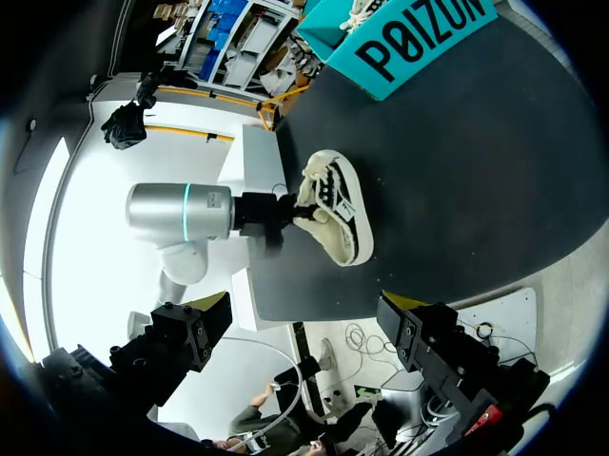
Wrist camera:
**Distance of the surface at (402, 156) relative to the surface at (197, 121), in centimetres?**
About 239.3 centimetres

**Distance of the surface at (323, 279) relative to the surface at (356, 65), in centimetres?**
About 45.8 centimetres

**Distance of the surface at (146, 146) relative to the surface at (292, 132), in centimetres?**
About 189.3 centimetres

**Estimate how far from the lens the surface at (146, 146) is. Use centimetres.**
About 147.6 centimetres

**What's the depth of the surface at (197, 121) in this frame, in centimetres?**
About 187.8 centimetres

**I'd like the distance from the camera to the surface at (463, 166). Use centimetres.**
About 21.9 centimetres

